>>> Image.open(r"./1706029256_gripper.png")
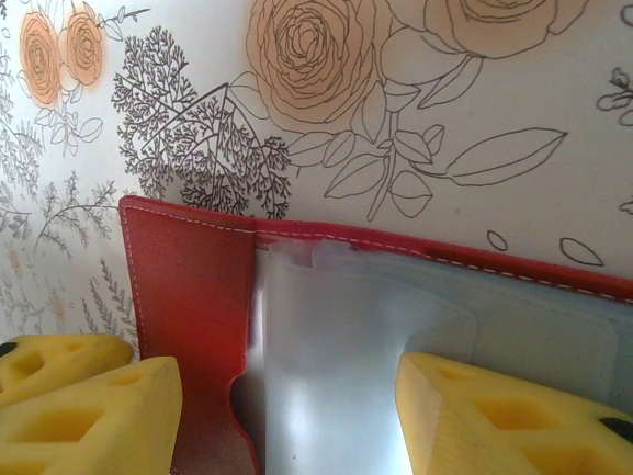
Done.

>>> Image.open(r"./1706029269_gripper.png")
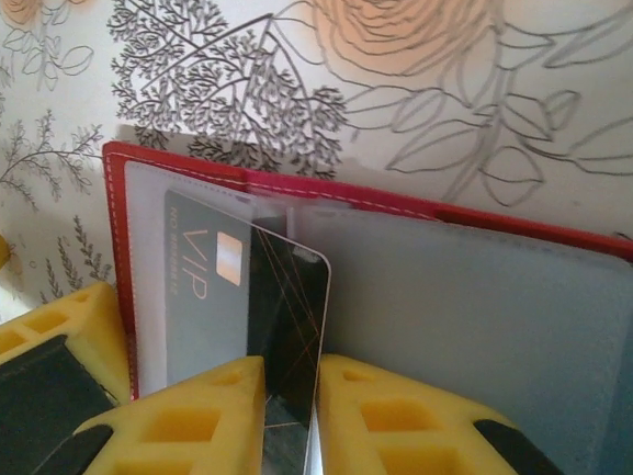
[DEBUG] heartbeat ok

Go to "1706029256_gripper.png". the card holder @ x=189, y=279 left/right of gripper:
Left
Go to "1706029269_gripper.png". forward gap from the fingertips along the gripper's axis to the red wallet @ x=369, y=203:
0.3 in
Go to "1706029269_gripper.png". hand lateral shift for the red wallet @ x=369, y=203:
Right: 0.6 in
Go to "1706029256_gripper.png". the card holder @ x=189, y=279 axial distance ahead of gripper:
1.6 in
